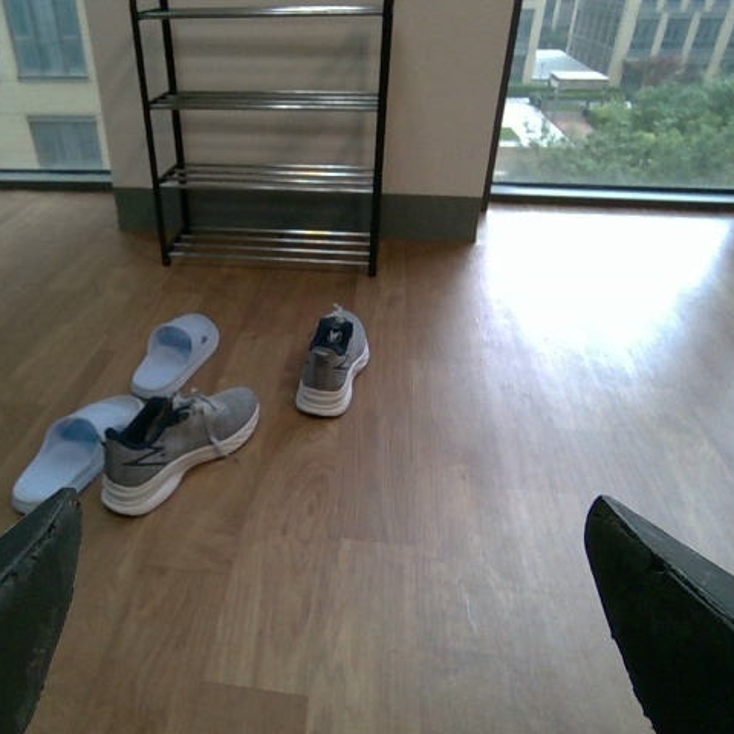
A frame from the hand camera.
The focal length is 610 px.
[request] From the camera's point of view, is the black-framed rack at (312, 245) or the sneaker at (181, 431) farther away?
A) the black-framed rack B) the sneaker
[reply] A)
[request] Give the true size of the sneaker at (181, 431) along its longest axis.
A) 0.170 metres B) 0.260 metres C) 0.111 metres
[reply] B)
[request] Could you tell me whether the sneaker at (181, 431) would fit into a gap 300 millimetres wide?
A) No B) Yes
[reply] B)
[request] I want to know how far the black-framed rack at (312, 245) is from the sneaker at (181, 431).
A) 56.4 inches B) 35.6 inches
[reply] B)
